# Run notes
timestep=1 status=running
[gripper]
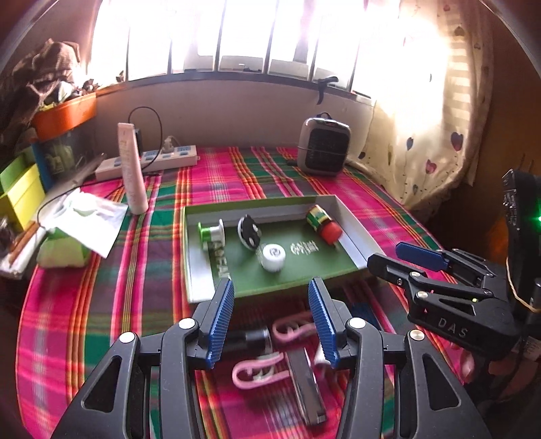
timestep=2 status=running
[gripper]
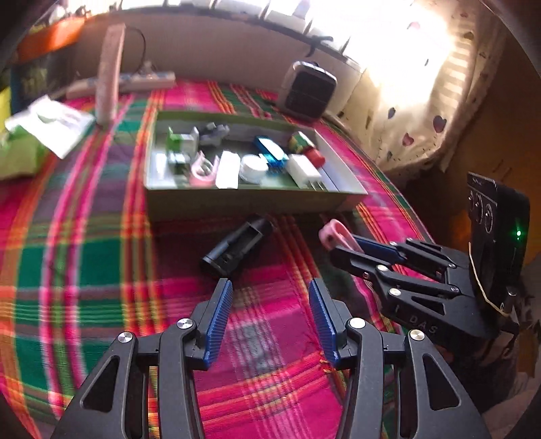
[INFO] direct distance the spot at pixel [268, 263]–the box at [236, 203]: 0.055 meters
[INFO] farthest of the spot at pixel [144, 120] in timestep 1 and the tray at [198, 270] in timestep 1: the spot at pixel [144, 120] in timestep 1
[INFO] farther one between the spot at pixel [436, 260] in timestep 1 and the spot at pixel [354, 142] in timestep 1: the spot at pixel [354, 142] in timestep 1
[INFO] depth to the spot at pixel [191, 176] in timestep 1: 0.399 meters
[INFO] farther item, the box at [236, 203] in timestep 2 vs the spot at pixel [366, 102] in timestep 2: the spot at pixel [366, 102] in timestep 2
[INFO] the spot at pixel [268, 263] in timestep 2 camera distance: 0.167 meters
